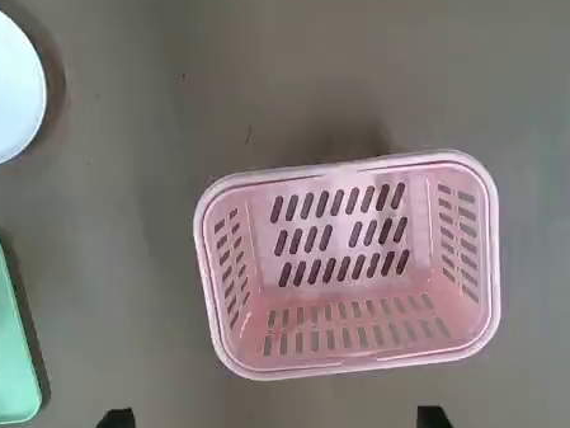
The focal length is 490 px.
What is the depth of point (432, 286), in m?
0.596
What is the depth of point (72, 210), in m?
0.598
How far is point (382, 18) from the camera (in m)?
0.544
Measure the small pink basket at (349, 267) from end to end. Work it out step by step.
Physical size ≈ 27.5 cm
Endpoints: (203, 282), (497, 250)
Apparent size = √((497 - 203)² + (282 - 250)²) = 296 px
